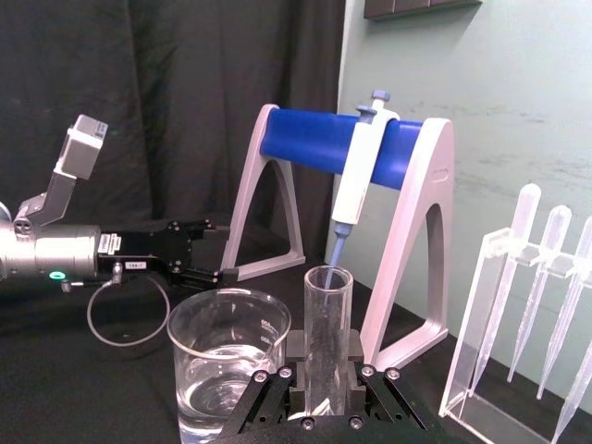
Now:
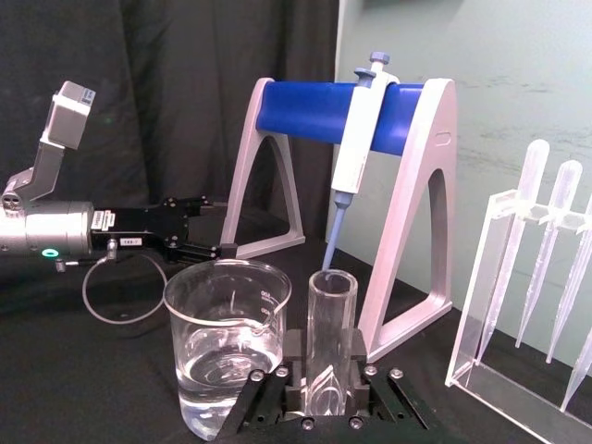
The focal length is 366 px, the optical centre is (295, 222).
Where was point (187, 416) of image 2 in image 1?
[186, 441]
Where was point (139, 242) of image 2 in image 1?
[143, 266]
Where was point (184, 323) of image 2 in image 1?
[185, 352]
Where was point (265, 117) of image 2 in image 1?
[269, 143]
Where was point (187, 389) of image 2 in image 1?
[187, 415]
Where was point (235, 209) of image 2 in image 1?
[237, 231]
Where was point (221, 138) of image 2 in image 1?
[225, 155]
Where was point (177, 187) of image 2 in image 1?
[180, 202]
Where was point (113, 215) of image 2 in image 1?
[119, 238]
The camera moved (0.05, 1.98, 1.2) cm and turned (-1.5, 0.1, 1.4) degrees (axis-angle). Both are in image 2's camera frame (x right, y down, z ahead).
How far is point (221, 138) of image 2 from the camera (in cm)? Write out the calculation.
In image 1: (225, 155)
Lens distortion: small
With the camera's turn undone = (225, 155) rotated by (1.5, -0.1, -1.4) degrees = (222, 147)
Shift in y = 147 - 138 = 9 px, too small to triangulate
Depth by eye ~ 88.3 cm
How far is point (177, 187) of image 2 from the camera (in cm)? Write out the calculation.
In image 1: (180, 202)
Lens distortion: small
With the camera's turn undone = (180, 202) rotated by (1.5, -0.1, -1.4) degrees = (179, 195)
Shift in y = 195 - 187 = 8 px, too small to triangulate
Depth by eye ~ 87.3 cm
